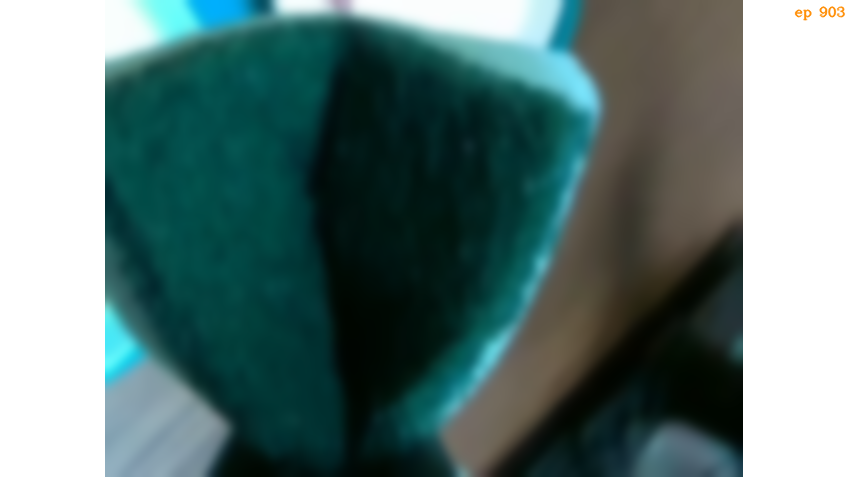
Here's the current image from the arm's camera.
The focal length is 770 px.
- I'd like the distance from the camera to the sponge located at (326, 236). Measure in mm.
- ~73 millimeters
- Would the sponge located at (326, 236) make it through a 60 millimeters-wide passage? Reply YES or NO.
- YES
